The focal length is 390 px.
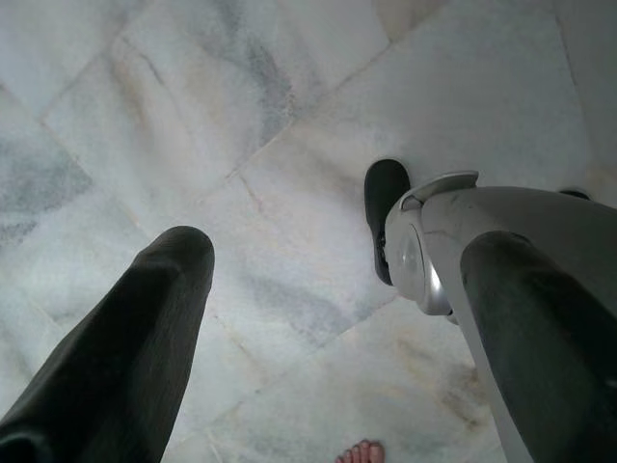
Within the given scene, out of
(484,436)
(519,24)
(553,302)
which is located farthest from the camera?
(484,436)

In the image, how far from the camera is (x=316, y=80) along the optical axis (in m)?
0.58

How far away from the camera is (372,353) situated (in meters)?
0.65

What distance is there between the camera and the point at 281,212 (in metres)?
0.62

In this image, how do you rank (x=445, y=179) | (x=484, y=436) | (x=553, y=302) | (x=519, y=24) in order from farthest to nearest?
(x=484, y=436)
(x=519, y=24)
(x=445, y=179)
(x=553, y=302)

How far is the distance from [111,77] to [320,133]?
33.5 centimetres

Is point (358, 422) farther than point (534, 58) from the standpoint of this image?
Yes

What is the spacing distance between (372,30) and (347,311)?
42.8cm

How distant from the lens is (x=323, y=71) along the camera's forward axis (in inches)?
22.91

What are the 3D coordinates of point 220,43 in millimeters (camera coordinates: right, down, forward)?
(-137, -274, 585)

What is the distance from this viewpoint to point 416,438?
0.67 meters

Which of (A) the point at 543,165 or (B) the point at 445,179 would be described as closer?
(B) the point at 445,179

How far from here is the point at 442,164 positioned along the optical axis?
0.59 meters

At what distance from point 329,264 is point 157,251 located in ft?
1.81

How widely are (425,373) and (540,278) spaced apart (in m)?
0.64

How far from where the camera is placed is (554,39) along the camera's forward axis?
0.56m

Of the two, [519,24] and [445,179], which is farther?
[519,24]

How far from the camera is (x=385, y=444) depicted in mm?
678

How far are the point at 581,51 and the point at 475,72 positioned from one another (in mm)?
148

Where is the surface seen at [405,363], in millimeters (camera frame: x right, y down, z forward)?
(153, 223, 649)

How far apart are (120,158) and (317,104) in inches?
12.79

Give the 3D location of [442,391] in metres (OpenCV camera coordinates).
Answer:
(0.216, 0.271, 0.653)

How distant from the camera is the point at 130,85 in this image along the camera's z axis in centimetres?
60.5
